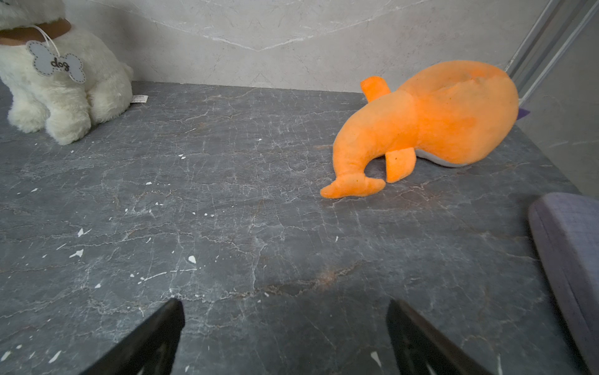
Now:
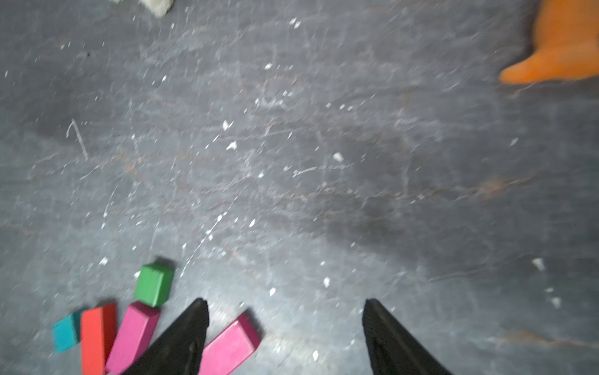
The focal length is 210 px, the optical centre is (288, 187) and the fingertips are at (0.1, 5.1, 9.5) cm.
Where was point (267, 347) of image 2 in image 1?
out of view
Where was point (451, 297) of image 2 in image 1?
out of view
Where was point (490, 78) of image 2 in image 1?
[316, 195]
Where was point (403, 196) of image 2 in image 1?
[251, 296]
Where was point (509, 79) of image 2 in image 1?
[325, 195]
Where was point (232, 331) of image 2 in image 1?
out of view
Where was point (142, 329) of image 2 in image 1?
out of view
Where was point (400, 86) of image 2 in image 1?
[255, 199]
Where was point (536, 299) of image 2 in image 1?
out of view
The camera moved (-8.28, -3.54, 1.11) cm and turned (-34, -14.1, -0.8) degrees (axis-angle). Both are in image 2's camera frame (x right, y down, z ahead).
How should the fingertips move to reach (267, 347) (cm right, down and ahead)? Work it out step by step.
Same point in image 1: out of view, so can't triangulate
Depth ≈ 18.5 cm
Right of the camera ≈ -1.9 cm
Down from the camera ≈ 13.1 cm
Offset = (right, down, depth) − fingertips = (-1.9, 13.1, 18.5) − (0.1, 5.1, 9.5) = (-2.0, 8.0, 9.0) cm
Between the fingers? no
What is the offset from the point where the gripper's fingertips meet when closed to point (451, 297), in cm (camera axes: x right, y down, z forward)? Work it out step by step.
Same point in image 1: out of view, so can't triangulate
Depth ≈ 16.0 cm
Right of the camera ≈ 12.5 cm
Down from the camera ≈ 7.8 cm
Offset = (right, down, depth) − fingertips = (12.5, 7.8, 16.0) − (0.1, 5.1, 9.5) = (12.4, 2.7, 6.5) cm
Between the fingers? no
